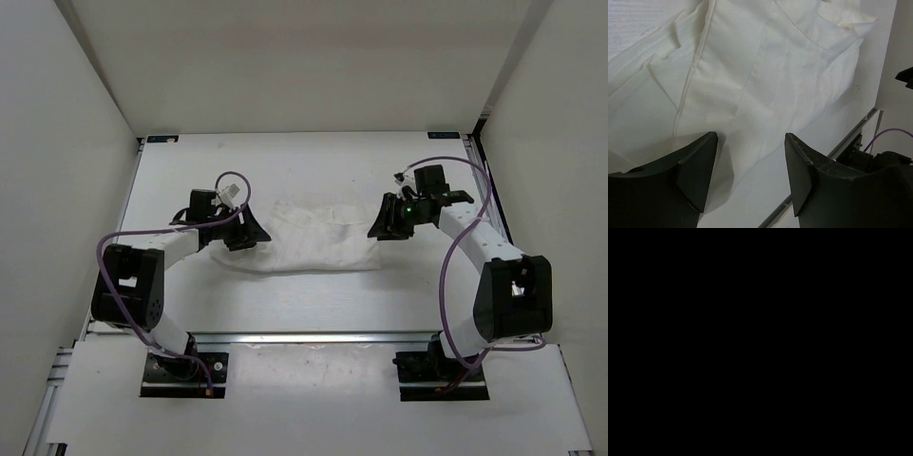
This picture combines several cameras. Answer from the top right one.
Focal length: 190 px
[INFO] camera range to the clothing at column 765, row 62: 180 millimeters
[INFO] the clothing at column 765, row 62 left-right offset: 13 millimeters right
